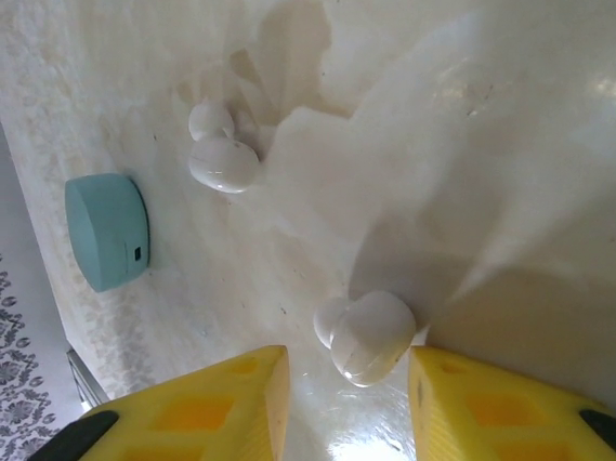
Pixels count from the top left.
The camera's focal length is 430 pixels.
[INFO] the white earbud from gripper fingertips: 0.5 inches
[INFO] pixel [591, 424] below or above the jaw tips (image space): below
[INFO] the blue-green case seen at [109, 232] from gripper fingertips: 5.4 inches
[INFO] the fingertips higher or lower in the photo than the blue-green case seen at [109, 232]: lower
